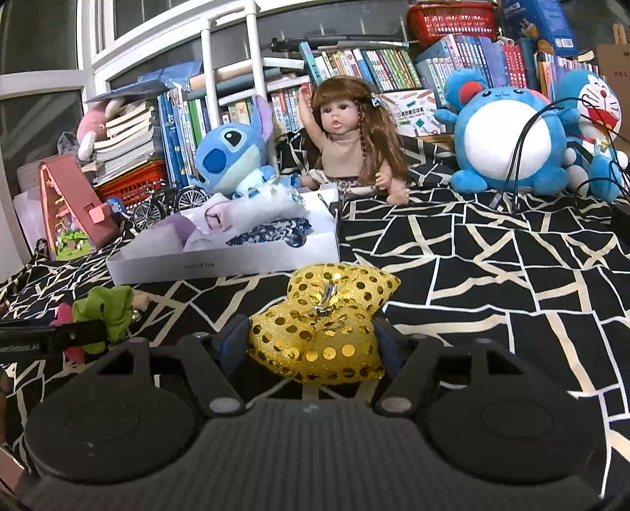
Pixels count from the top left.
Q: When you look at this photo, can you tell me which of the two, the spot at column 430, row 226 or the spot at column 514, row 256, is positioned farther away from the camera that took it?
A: the spot at column 430, row 226
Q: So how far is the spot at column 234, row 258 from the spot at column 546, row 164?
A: 455 mm
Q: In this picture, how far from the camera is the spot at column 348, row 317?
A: 153 mm
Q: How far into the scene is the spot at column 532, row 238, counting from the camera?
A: 258 mm
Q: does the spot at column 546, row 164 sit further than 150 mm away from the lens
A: yes
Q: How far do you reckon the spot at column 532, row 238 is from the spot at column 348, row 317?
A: 253 mm
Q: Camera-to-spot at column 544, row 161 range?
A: 322 mm
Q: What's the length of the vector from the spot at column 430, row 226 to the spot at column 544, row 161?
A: 232 mm
